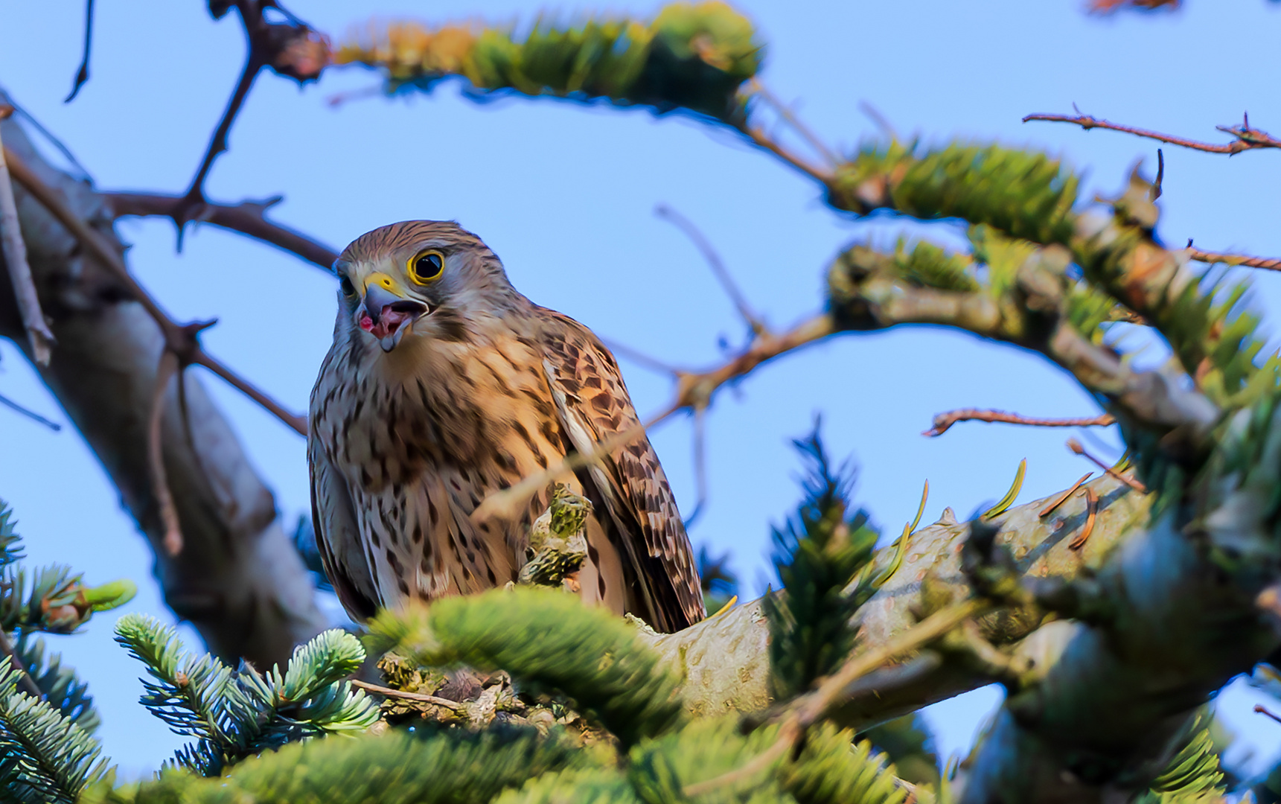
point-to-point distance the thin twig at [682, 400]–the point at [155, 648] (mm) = 491
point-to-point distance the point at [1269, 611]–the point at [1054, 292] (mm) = 150
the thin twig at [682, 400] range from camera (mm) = 649
